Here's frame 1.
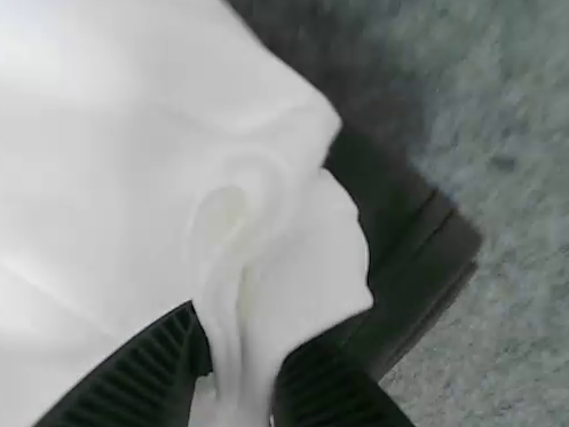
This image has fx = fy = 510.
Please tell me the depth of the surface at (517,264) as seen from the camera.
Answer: 20.1 cm
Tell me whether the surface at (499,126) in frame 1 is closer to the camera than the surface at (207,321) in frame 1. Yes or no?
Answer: no
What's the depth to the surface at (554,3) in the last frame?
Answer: 18.1 cm
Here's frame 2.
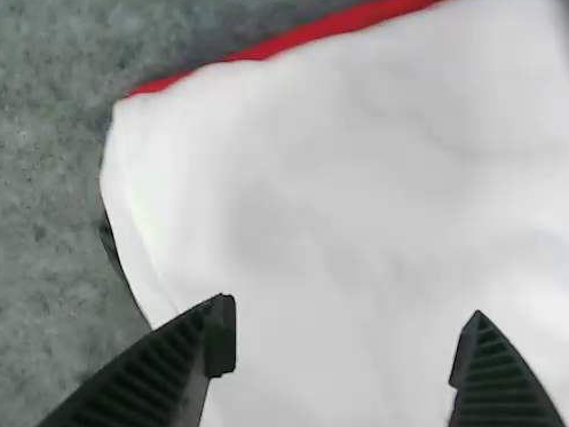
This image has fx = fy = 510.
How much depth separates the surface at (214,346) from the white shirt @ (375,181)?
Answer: 9.3 cm
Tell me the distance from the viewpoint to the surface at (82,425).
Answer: 8.3 cm
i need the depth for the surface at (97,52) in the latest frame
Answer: 19.5 cm
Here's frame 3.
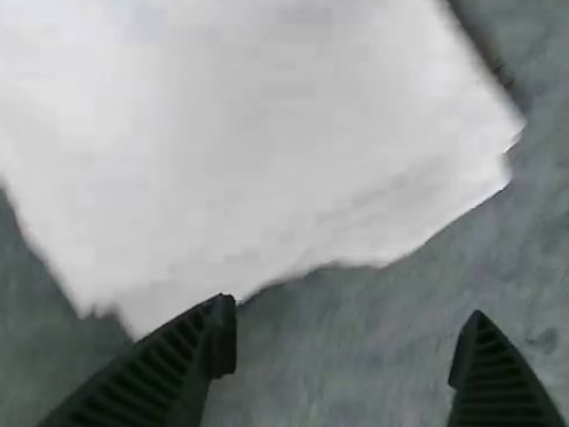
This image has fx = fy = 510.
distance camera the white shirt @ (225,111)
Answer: 22.0 cm
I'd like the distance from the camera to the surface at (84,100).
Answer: 21.1 cm
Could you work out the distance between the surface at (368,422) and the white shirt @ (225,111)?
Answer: 15.5 cm
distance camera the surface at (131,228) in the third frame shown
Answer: 21.6 cm
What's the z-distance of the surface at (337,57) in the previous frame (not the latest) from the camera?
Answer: 19.9 cm
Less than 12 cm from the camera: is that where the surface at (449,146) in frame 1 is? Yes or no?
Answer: no
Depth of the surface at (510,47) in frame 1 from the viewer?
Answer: 18.4 cm
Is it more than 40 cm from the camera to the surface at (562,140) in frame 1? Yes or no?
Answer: no
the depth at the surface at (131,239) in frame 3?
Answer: 21.6 cm
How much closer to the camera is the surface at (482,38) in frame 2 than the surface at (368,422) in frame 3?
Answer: 3.8 cm
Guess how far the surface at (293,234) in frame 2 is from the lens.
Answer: 20.9 cm
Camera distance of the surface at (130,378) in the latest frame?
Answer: 9.4 cm
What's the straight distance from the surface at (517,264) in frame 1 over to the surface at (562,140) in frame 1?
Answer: 4.8 cm
